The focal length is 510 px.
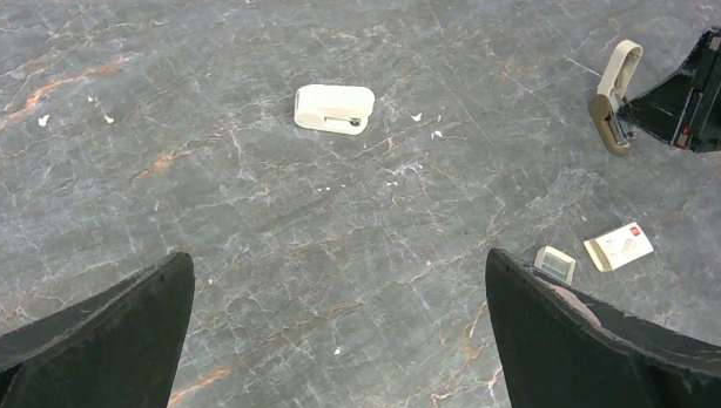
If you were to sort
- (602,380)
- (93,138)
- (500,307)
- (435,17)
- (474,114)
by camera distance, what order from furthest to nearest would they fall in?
1. (435,17)
2. (474,114)
3. (93,138)
4. (500,307)
5. (602,380)

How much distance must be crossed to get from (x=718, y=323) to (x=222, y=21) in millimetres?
536

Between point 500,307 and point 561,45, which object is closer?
point 500,307

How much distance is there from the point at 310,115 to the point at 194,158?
10.2 centimetres

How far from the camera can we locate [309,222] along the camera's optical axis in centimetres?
40.9

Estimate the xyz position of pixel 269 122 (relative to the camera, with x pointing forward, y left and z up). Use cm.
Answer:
(43.5, 7.9, 7.0)

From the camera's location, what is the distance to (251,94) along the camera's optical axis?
442mm

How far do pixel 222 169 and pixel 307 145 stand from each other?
0.245 ft

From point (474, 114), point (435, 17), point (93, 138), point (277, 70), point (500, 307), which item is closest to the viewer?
point (500, 307)

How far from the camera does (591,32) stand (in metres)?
0.59

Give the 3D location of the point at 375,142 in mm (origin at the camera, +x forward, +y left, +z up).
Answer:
(455, -12, 55)

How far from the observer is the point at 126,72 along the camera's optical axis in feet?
1.37

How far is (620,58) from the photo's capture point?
21.15 inches

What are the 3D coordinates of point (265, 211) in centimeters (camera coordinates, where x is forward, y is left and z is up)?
(40.2, 7.6, -0.6)

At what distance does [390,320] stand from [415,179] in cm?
12.8

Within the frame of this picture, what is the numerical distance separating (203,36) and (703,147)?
17.45 inches

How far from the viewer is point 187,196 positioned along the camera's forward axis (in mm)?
390

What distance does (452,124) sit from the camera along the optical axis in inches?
19.13

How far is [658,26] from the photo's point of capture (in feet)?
2.07

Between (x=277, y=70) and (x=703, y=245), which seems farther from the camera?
(x=703, y=245)

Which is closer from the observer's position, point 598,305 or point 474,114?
point 598,305

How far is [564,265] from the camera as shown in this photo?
447 mm

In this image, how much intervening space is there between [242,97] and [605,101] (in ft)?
1.20
